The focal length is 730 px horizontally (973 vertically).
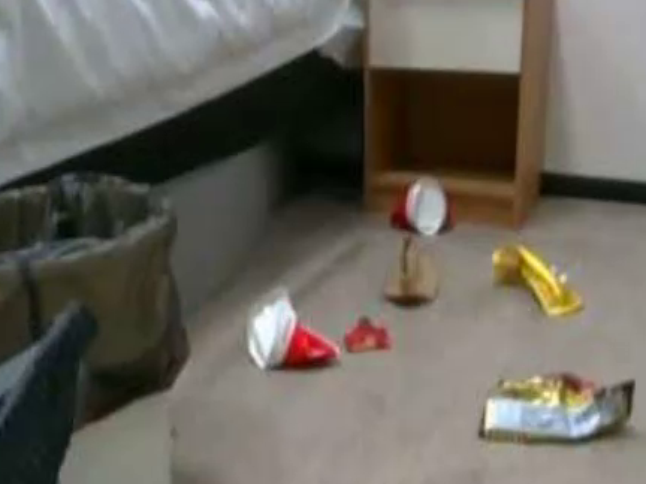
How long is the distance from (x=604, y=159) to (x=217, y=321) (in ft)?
3.57

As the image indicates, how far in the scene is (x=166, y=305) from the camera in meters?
0.71

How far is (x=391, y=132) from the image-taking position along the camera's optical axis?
184.6 cm

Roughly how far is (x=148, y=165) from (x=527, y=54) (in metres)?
0.86

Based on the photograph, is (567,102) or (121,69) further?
(567,102)

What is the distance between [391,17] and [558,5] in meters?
0.44

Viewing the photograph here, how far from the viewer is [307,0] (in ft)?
4.80

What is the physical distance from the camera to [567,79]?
1820mm

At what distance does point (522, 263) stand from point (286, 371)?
1.646 ft

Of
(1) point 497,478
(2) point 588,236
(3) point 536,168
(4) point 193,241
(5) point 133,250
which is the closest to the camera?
(5) point 133,250

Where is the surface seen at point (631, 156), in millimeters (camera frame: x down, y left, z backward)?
(-158, -762, -1790)

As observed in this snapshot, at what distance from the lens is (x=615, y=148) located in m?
1.80

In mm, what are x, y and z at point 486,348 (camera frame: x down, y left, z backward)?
(126, -256, -1122)

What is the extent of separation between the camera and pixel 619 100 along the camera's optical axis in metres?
1.77

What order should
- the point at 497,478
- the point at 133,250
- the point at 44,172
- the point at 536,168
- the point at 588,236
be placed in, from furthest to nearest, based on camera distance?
the point at 536,168
the point at 588,236
the point at 44,172
the point at 497,478
the point at 133,250

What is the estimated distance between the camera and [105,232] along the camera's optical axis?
0.81m

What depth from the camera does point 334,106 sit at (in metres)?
1.78

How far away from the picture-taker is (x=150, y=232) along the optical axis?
2.181 feet

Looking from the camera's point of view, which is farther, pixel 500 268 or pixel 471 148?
pixel 471 148

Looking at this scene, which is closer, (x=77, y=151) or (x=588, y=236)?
(x=77, y=151)

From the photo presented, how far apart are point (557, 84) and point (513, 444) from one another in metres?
1.11

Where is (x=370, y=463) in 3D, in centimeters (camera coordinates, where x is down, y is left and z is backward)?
(20.1, -5.7, -86.0)

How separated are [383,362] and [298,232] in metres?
0.60
